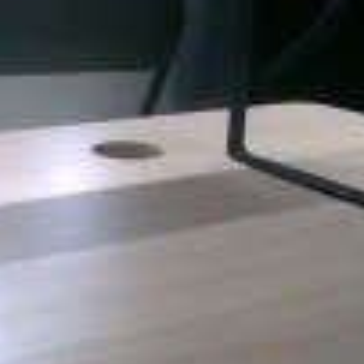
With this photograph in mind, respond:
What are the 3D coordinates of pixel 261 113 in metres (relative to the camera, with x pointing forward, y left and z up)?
(0.778, -0.070, 0.064)

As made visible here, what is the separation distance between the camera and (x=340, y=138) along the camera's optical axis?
0.694m

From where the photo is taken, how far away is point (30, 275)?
0.374 metres

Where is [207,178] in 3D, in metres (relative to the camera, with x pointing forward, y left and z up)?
(0.563, -0.015, 0.002)

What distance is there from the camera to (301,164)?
23.52 inches

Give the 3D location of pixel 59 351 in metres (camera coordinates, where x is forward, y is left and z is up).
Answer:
(0.304, 0.048, -0.066)

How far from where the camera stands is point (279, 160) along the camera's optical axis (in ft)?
1.996

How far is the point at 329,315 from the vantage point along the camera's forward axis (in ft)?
1.187

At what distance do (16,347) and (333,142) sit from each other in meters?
0.422

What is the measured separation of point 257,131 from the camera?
0.695 m

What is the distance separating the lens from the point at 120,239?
0.433 meters

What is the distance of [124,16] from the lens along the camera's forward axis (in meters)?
1.134

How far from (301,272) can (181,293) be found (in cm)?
7.0

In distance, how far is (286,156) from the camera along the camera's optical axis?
2.028 ft
